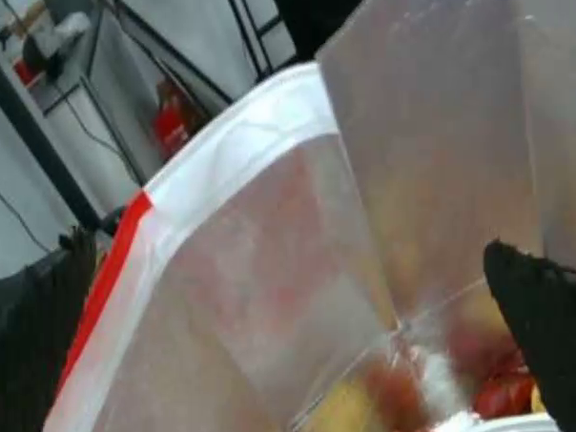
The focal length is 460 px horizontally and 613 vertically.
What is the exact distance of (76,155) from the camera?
1.602m

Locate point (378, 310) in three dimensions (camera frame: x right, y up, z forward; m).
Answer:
(0.054, -0.043, 0.283)

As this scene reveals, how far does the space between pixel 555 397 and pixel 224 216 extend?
140 millimetres

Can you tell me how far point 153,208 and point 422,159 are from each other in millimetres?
139

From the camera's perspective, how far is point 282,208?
0.734 ft

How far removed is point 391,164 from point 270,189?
6.6cm

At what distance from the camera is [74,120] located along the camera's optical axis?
1588 mm

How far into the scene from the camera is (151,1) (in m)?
2.592

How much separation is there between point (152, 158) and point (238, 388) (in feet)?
6.520

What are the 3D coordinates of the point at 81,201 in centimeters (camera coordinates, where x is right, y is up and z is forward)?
(-60.4, 3.1, 130.9)

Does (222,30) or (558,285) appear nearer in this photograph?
(558,285)

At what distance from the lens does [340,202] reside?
0.779 ft

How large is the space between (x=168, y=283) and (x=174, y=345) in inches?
0.88

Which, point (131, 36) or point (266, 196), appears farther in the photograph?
point (131, 36)

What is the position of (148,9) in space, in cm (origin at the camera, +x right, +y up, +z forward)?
(-79.3, 87.4, 260.0)

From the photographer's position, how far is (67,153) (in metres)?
1.567

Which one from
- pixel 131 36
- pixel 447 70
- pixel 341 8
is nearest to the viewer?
pixel 447 70

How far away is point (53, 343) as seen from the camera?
0.314 ft

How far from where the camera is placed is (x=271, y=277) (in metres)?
0.235

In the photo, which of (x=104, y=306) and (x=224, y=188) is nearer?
(x=104, y=306)

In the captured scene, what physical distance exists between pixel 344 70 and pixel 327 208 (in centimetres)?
5.2

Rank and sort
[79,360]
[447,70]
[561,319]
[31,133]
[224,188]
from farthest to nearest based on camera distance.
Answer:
[31,133] > [447,70] > [224,188] > [79,360] > [561,319]

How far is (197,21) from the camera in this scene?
2696 millimetres
